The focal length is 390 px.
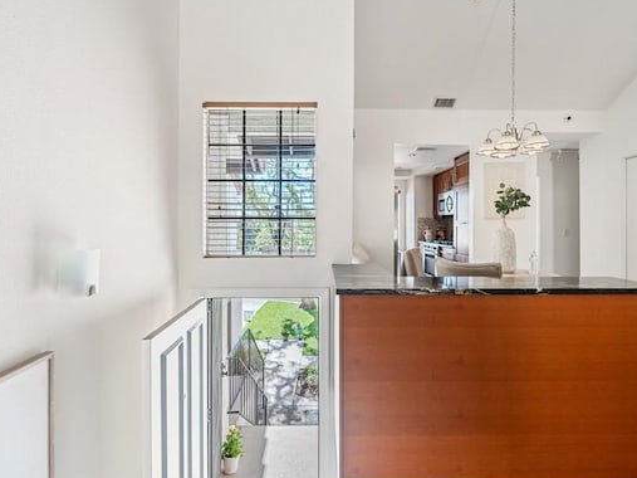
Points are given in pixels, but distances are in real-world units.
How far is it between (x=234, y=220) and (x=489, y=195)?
382cm

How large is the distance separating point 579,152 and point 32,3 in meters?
6.40

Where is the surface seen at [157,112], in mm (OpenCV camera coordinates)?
(-1004, -790, 2438)

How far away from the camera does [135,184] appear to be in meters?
2.11

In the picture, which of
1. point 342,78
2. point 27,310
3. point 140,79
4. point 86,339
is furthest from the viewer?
point 342,78

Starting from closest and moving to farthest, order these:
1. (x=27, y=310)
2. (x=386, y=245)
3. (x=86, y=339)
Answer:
(x=27, y=310) < (x=86, y=339) < (x=386, y=245)

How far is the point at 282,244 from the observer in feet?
9.67

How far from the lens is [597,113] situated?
5.04 meters

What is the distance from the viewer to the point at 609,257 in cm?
496

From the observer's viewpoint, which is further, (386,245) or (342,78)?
(386,245)

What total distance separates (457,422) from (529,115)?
474 centimetres

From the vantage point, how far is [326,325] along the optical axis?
9.27ft

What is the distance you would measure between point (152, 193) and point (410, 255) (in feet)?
8.89

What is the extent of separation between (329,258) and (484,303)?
4.44 feet

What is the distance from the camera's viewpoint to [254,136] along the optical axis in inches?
117

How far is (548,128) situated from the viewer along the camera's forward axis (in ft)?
16.8

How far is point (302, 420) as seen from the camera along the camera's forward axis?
14.0 ft

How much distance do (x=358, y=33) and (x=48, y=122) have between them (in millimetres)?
3516

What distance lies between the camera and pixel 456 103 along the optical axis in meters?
5.01

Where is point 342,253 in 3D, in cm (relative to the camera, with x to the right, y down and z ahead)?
(18, 11, 285)

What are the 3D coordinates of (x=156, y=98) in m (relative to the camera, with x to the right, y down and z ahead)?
(-1.00, -0.86, 2.40)

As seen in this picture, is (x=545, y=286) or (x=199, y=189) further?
(x=199, y=189)

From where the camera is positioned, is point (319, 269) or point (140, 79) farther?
point (319, 269)
